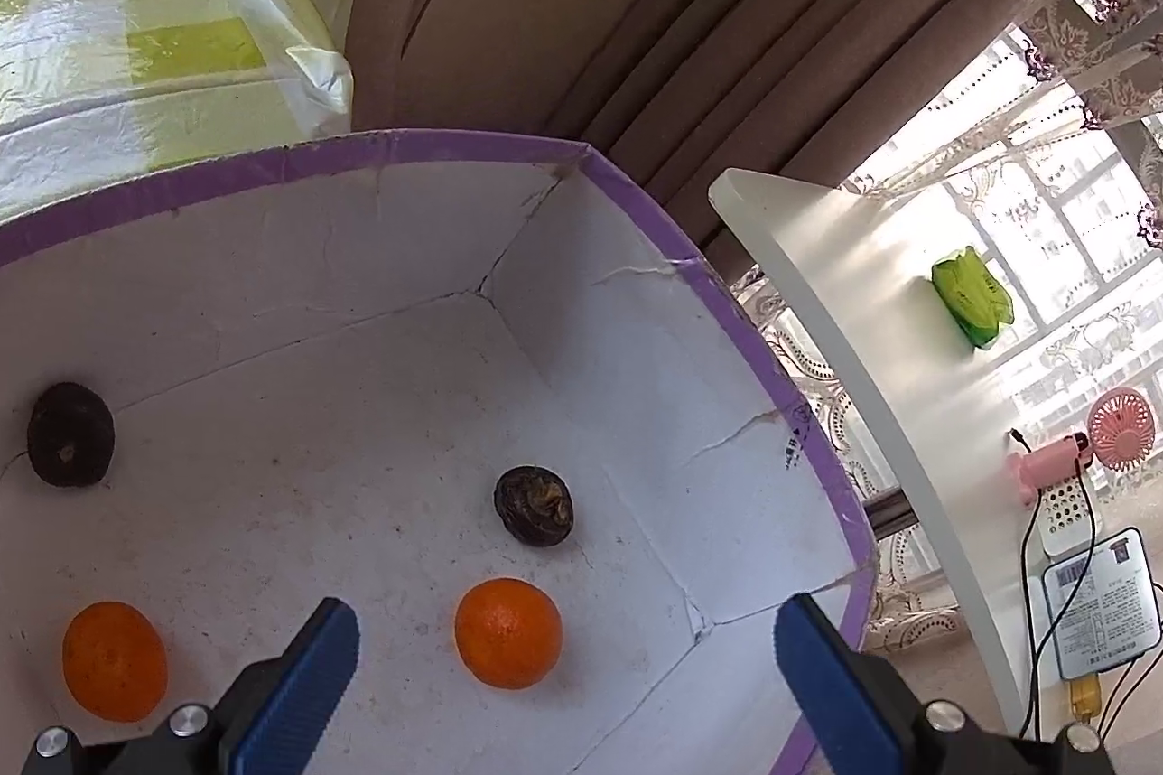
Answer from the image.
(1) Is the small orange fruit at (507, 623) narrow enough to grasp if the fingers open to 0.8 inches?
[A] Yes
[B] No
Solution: [B]
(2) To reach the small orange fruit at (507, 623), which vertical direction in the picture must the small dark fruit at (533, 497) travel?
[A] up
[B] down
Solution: [B]
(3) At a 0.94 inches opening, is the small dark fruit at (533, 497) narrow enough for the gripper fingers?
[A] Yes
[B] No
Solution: [B]
